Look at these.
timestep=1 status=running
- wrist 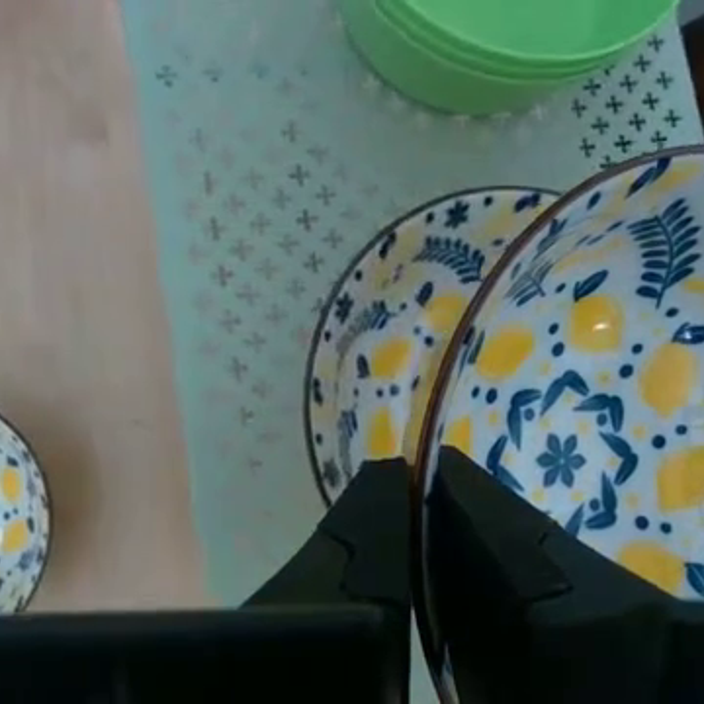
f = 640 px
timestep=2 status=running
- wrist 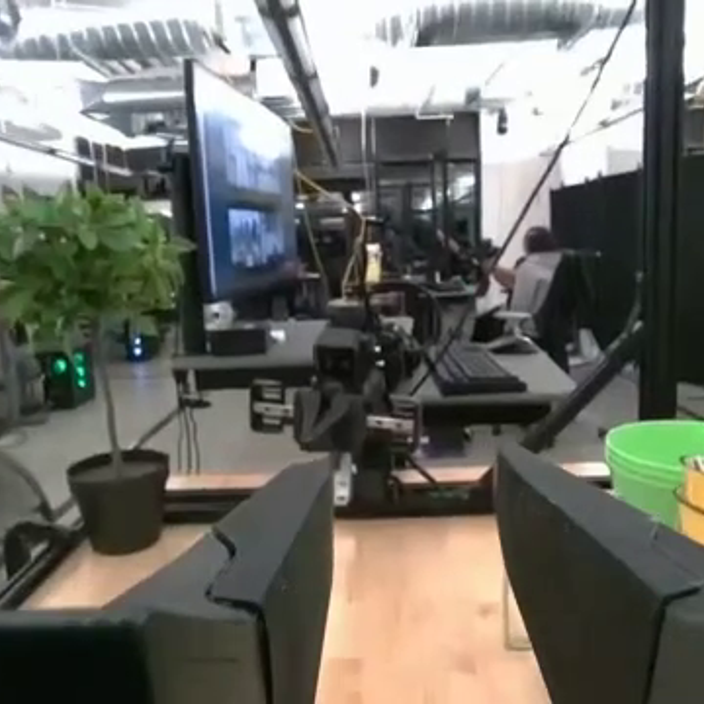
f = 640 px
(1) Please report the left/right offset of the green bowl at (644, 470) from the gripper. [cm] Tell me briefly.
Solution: Something like 18.7 cm right.
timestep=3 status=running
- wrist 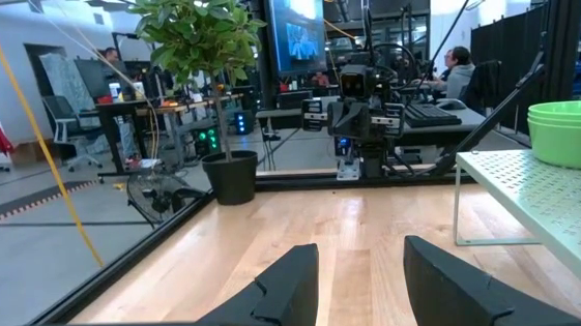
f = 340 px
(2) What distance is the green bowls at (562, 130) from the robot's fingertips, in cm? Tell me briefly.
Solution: roughly 33.5 cm
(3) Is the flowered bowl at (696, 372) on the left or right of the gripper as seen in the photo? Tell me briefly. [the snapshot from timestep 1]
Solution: For the flowered bowl at (696, 372), it's right.
